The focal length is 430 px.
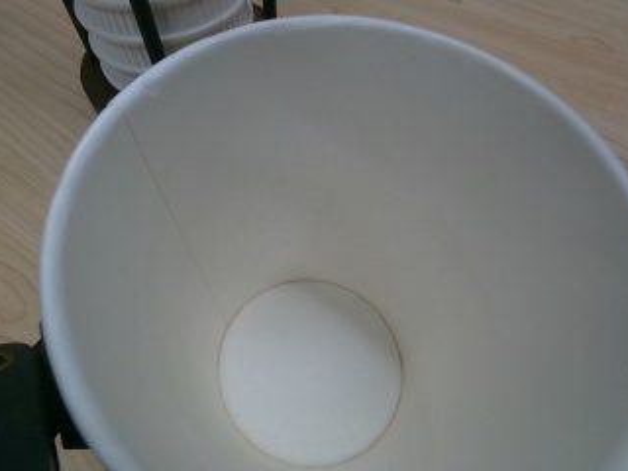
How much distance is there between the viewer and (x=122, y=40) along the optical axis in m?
0.16

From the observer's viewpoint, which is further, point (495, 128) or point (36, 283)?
point (36, 283)

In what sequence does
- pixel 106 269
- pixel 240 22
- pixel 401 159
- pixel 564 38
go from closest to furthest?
pixel 106 269 < pixel 401 159 < pixel 240 22 < pixel 564 38

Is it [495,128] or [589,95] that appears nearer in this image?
[495,128]

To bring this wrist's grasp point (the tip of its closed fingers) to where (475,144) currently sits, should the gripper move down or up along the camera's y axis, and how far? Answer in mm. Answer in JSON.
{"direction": "up", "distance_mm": 23}

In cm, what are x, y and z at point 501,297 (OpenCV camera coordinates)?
(3.6, 1.2, 8.6)

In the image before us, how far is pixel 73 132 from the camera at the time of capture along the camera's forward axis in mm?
198

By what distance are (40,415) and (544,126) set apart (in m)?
0.09

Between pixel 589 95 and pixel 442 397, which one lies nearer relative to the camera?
pixel 442 397

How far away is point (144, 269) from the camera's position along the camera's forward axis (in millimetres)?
79

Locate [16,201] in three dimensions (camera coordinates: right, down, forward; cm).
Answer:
(-13.0, -1.5, 17.6)

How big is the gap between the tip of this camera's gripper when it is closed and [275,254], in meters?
0.01

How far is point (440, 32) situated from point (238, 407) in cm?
22.5

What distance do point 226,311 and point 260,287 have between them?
1.3 centimetres

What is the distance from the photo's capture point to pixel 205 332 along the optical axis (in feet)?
0.35

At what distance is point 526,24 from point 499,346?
0.23 m

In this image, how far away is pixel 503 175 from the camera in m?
0.08

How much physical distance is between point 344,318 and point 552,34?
216 millimetres

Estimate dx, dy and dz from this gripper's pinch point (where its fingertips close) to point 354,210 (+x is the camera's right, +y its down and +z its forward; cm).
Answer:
(0.9, -1.2, -1.2)

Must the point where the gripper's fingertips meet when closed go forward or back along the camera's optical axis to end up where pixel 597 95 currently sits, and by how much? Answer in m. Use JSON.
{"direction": "forward", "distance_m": 0.106}

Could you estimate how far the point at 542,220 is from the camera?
7.7 centimetres

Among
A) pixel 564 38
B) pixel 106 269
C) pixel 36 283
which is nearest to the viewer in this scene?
pixel 106 269

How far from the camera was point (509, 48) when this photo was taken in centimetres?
23.7

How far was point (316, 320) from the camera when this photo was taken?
12.8 centimetres

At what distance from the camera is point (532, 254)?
79 millimetres

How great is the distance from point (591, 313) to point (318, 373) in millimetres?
70

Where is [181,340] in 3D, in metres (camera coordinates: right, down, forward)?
(-0.030, 0.023, 0.093)
